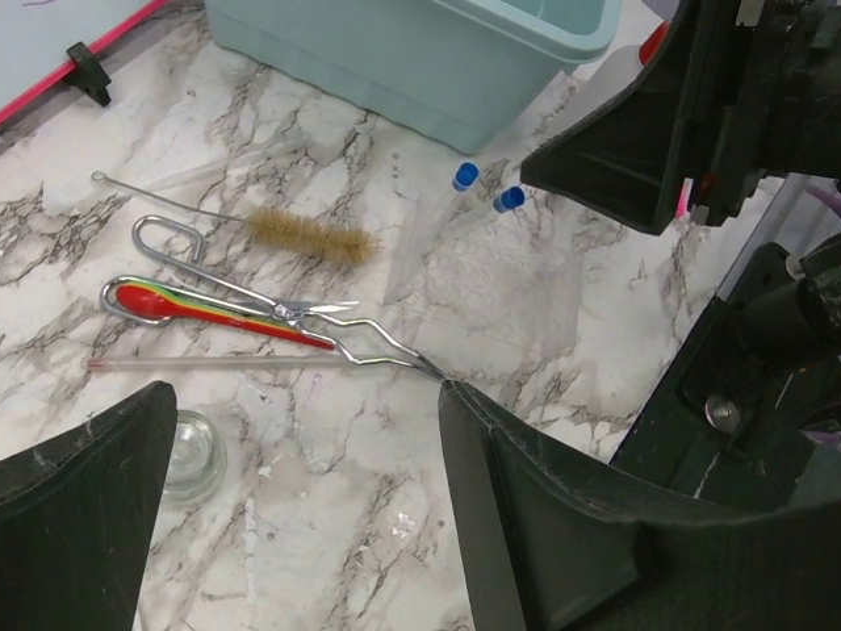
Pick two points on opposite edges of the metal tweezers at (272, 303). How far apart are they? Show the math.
Real span ≈ 19.7 cm
Opposite edges: (133, 233), (390, 363)
Apparent span = √((390 - 133)² + (363 - 233)²) = 288 px
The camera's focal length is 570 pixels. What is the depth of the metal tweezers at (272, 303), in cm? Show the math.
Depth = focal length · real span / apparent span = 570 · 19.7 / 288 = 39.0 cm
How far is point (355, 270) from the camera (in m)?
0.415
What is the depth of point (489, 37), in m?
0.349
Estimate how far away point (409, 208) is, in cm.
44.4
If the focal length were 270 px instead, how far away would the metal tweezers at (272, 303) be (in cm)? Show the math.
Depth = focal length · real span / apparent span = 270 · 19.7 / 288 = 18.5 cm
